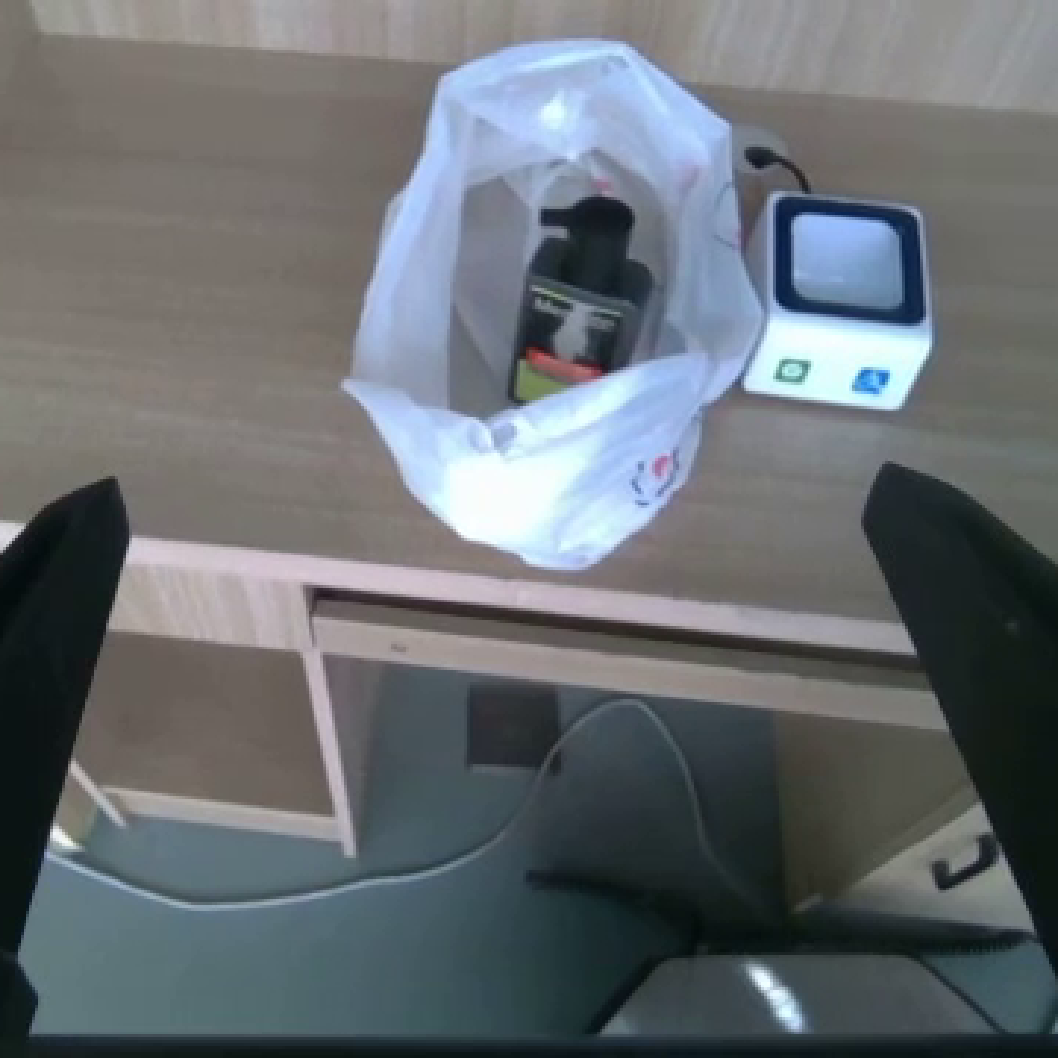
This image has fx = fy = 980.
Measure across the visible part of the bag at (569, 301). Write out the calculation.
Actual size ≈ 20.7 cm
Opposite edges: (384, 228), (745, 370)
Apparent size = √((745 - 384)² + (370 - 228)²) = 388 px
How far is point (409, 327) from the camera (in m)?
0.54
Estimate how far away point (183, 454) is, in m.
0.56
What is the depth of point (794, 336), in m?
0.55
